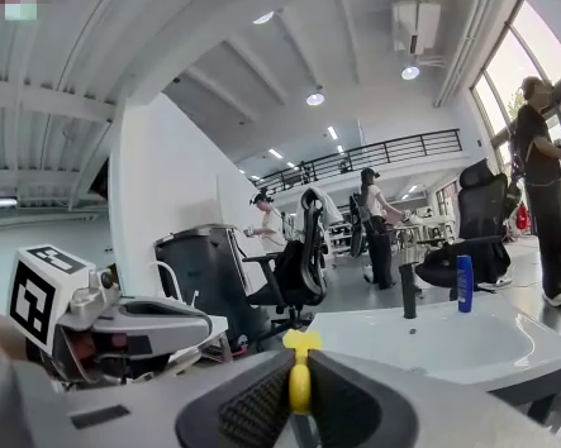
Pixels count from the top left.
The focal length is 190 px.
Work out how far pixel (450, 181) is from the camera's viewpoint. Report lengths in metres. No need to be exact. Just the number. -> 5.01
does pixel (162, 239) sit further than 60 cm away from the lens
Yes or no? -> yes
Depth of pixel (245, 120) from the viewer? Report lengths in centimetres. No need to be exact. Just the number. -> 603
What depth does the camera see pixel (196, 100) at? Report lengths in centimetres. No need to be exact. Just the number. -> 497
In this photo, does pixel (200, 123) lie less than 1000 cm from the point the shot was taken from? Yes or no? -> yes
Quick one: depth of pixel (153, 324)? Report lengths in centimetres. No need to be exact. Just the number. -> 13
